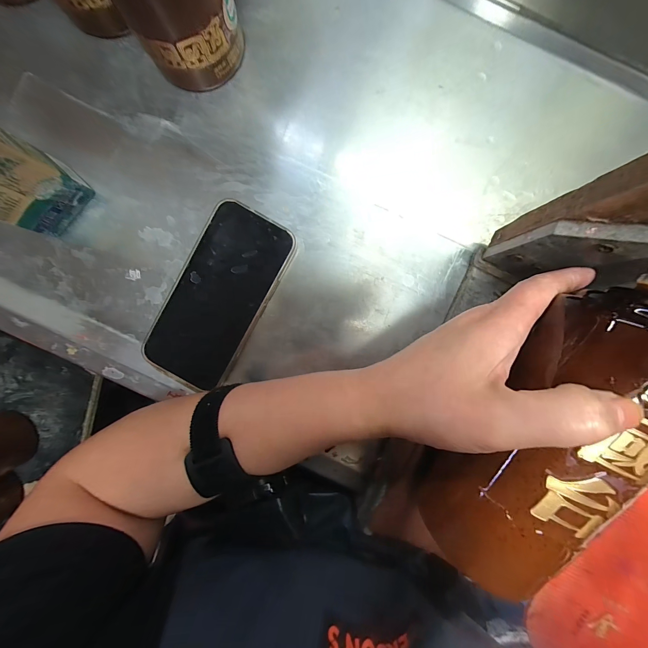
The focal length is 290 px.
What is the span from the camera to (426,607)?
0.19 metres

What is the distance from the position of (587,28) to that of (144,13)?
16.87 inches

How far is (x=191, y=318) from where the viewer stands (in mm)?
255

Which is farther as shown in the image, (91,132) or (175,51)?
(91,132)

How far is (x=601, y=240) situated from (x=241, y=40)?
0.31m

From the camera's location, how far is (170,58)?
21.8 centimetres

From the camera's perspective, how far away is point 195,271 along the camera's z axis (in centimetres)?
24.7

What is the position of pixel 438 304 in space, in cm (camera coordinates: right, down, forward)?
(10.2, -1.7, 25.6)

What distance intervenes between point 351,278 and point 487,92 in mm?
196

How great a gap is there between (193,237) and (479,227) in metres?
0.25

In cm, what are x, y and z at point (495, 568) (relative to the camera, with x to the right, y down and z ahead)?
(9.1, 13.0, 15.4)

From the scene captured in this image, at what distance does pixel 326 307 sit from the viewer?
0.839 ft

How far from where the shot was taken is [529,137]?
249 mm

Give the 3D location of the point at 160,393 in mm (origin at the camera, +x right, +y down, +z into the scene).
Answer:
(-145, 62, 256)

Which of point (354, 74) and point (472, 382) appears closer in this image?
point (472, 382)

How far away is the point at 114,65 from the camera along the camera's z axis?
25.5 centimetres

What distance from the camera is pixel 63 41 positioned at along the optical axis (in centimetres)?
25.6

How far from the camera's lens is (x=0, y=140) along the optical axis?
18.6 centimetres

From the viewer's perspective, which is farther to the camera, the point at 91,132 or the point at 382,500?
the point at 91,132

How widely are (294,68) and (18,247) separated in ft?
0.96

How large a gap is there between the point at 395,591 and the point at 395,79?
0.40 meters

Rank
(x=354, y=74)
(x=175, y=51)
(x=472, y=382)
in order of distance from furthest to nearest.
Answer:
(x=354, y=74)
(x=175, y=51)
(x=472, y=382)

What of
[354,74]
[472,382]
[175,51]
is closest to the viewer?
[472,382]
